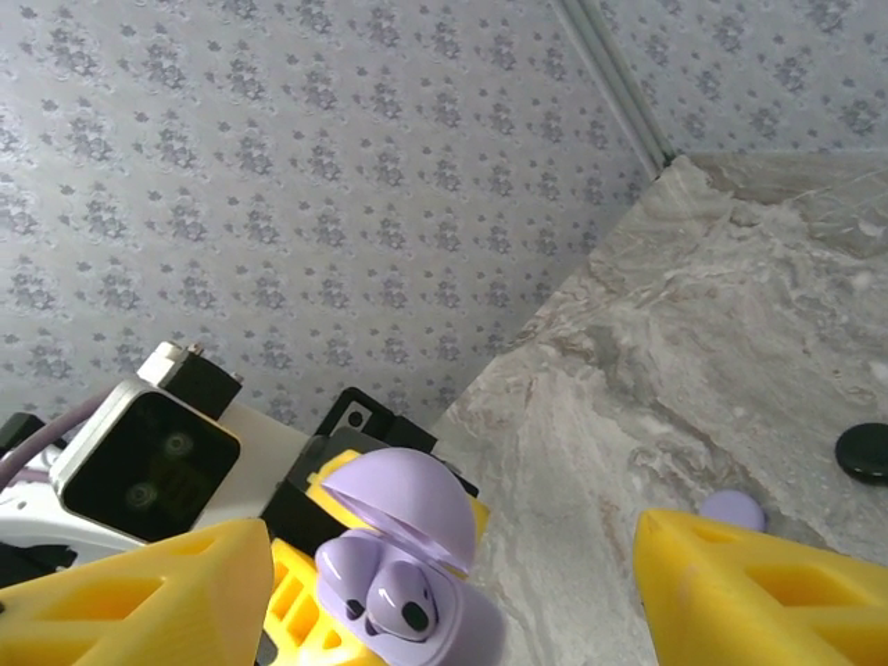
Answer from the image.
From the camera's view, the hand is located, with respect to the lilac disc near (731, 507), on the left.
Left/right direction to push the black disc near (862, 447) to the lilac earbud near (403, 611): left.
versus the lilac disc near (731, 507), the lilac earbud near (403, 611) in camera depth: closer
